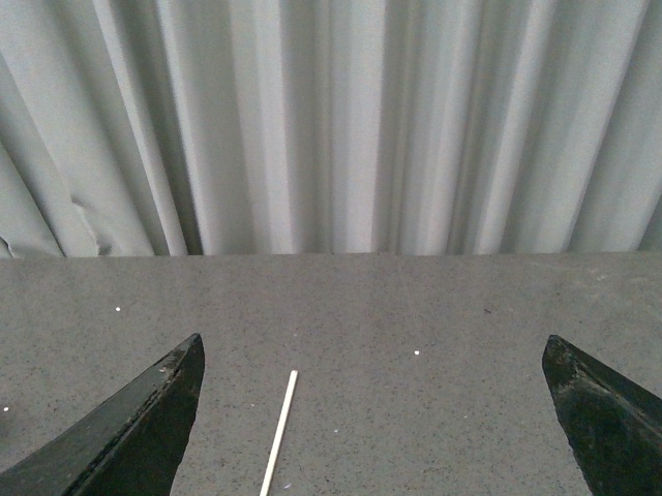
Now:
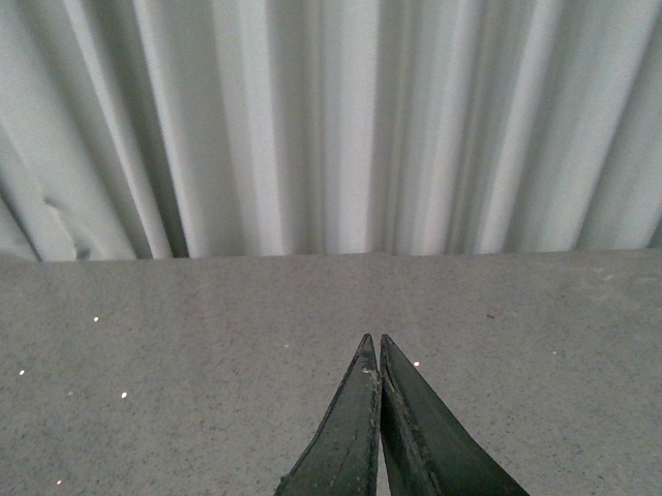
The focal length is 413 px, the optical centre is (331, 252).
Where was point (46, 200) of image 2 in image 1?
[73, 200]
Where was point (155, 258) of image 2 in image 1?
[172, 255]
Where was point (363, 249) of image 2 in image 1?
[368, 249]
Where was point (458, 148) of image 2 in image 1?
[459, 153]
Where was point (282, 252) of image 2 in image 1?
[292, 251]
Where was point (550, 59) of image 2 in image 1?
[545, 70]
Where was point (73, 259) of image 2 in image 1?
[96, 255]
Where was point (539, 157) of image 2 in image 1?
[536, 162]
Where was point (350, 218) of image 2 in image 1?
[356, 219]
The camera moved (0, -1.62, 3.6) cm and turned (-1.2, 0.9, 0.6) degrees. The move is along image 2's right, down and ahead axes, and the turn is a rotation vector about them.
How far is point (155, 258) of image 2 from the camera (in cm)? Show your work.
In image 1: (172, 255)
Lens distortion: small
Corrected for the turn = (172, 255) rotated by (1.2, -0.9, -0.6) degrees = (164, 248)
Shift in y = 248 − 258 = -10 px
Pixels from centre = 248 − 252 = -4 px
Depth = (focal length × move down − pixels from centre × move ahead) ÷ shift = (413 × (-1.62) − (-4) × 3.6) ÷ (-10) = (-669.06 − (-14.4)) ÷ (-10) = -654.66 ÷ (-10) = 65.5 cm
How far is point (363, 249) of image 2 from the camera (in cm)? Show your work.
In image 1: (368, 249)
Lens distortion: small
Corrected for the turn = (368, 249) rotated by (1.2, -0.9, -0.6) degrees = (361, 240)
Shift in y = 240 − 249 = -9 px, too small to triangulate
Estimated depth ≈ 67.6 cm
